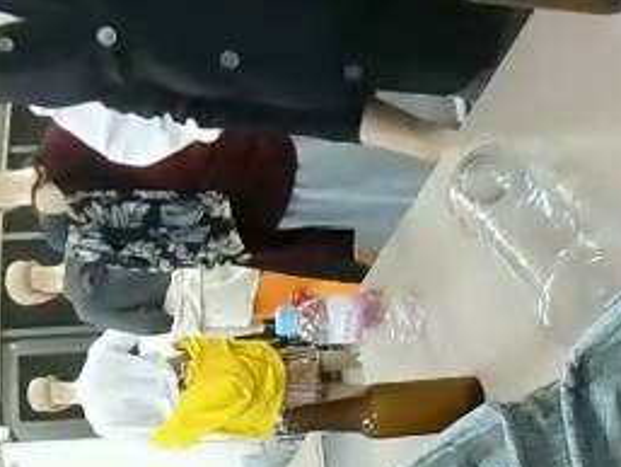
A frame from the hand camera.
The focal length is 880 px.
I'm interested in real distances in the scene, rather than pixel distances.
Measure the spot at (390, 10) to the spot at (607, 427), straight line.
Around 452 mm.

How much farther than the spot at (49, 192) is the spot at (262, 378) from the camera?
Around 1527 mm.

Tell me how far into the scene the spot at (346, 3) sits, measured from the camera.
Around 751 mm.

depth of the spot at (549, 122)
Around 669 mm.

